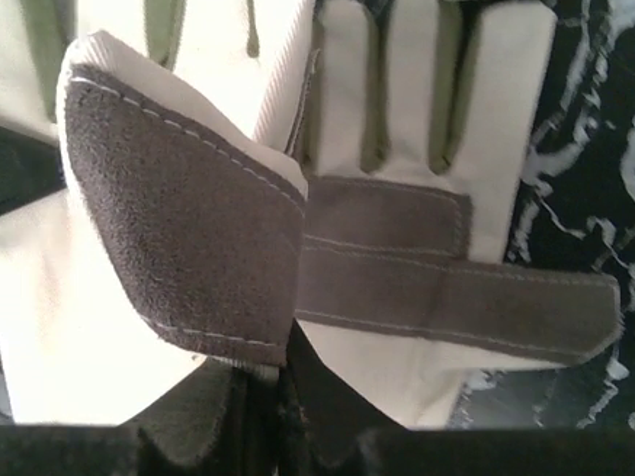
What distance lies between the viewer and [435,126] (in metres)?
0.270

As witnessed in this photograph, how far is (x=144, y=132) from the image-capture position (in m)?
0.082

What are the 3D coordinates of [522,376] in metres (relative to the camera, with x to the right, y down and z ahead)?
(0.091, 0.062, 0.257)

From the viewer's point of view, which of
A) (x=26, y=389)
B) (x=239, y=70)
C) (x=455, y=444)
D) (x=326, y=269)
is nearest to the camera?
(x=455, y=444)

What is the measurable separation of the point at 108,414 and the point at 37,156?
83 millimetres

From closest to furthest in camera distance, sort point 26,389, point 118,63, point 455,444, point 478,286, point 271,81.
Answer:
point 455,444, point 118,63, point 271,81, point 26,389, point 478,286

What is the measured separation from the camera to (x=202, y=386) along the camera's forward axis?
9.4 centimetres

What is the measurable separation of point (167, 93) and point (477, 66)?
0.211m

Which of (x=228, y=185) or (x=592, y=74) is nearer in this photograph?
(x=228, y=185)

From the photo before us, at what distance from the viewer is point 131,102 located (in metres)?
0.081

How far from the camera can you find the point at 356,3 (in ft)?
0.909

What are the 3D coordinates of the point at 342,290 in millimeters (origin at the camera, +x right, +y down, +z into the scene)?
(12, 26, 284)

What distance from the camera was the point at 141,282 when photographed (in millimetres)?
86

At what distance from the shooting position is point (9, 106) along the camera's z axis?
6.49 inches

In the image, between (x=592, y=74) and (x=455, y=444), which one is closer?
(x=455, y=444)

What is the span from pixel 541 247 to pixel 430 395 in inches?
3.26

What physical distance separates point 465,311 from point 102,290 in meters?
0.155

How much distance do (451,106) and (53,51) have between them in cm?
17.4

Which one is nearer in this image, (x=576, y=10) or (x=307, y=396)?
(x=307, y=396)

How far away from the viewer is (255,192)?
0.326 feet

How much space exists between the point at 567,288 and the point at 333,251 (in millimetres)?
108

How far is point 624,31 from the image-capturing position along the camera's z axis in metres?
0.256

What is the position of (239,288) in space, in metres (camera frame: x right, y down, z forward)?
(-0.014, 0.009, 0.098)
